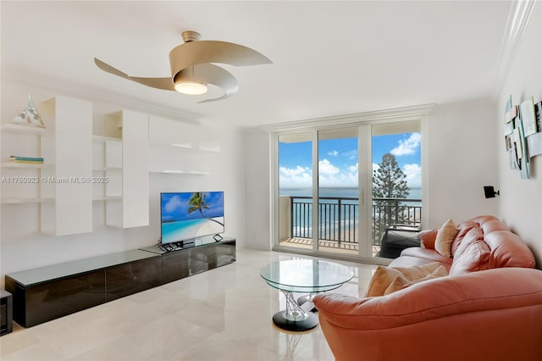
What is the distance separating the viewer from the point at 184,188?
16.0ft

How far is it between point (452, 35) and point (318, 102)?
6.71 feet

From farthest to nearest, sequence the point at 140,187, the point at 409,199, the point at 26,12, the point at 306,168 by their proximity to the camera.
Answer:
the point at 306,168 → the point at 409,199 → the point at 140,187 → the point at 26,12

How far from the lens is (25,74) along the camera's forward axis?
3.08 meters

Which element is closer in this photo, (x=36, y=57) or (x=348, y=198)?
(x=36, y=57)

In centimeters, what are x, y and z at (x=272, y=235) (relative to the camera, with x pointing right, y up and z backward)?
(3, -108, -600)

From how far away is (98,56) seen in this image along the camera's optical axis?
2.63 meters

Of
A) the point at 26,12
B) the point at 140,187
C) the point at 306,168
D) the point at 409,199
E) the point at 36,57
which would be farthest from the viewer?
the point at 306,168

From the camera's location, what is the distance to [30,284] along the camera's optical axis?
275 centimetres

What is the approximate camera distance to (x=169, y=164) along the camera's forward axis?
4477 millimetres

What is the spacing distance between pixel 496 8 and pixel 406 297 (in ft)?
6.44

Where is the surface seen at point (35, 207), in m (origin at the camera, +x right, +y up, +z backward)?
(-2.51, -0.28, -3.23)

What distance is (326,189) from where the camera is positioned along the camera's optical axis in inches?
217

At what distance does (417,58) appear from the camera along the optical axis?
8.90 feet

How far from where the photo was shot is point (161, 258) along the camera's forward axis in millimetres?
3885

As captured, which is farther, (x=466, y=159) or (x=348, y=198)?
(x=348, y=198)

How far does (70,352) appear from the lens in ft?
7.67

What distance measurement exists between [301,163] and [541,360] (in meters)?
4.75

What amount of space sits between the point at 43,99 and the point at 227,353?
10.6 feet

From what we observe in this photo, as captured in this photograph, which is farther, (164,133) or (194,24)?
(164,133)

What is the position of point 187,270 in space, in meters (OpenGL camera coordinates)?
(-1.16, -1.26, -4.21)

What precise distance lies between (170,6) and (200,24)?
0.25 metres

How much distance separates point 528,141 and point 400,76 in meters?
1.56
